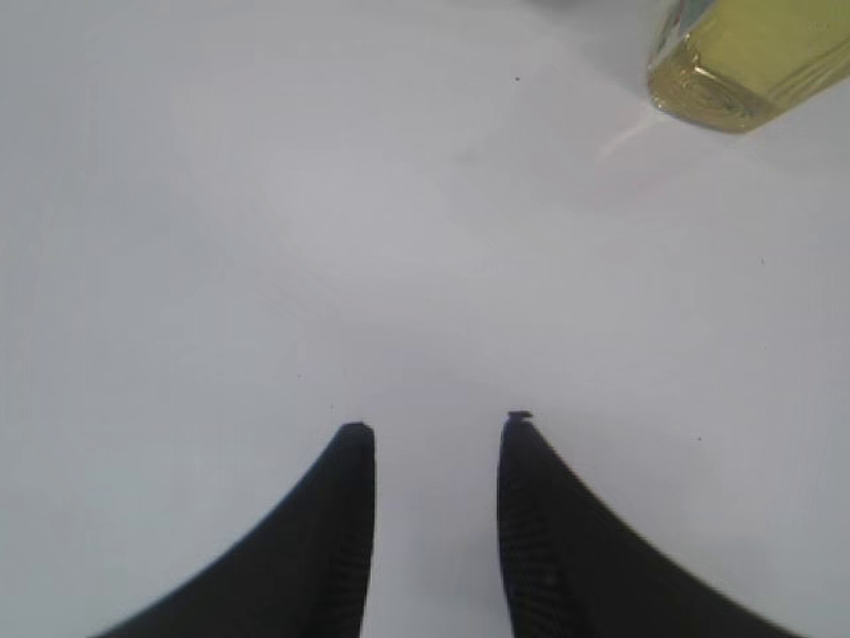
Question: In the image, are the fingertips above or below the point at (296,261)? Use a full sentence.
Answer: In the image, the fingertips are below the point at (296,261).

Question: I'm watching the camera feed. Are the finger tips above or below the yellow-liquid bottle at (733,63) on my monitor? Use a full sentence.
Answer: The finger tips appear below the yellow-liquid bottle at (733,63) in the picture.

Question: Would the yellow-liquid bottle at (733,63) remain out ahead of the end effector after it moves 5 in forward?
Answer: Yes.

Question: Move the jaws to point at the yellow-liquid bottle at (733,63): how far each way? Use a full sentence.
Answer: The in-plane displacement between the gripper axis and the yellow-liquid bottle at (733,63) amounts to 4.6 in to the right and 2.6 in up.

